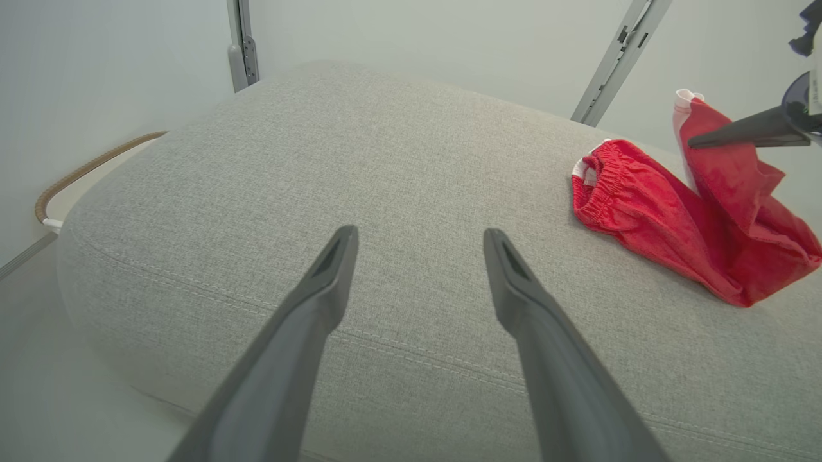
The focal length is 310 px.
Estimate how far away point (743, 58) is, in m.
0.688
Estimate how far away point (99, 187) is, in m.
0.256
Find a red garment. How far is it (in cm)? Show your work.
Location: (726, 236)
Edges: (670, 267), (735, 145)
Span in pixels = √((735 − 670)² + (267 − 145)²) = 138 px
Real span ≈ 10.8 cm
Distance = focal length × real span / span in pixels = 310 × 10.8 / 138 = 24.3 cm
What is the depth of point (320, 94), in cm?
41.0
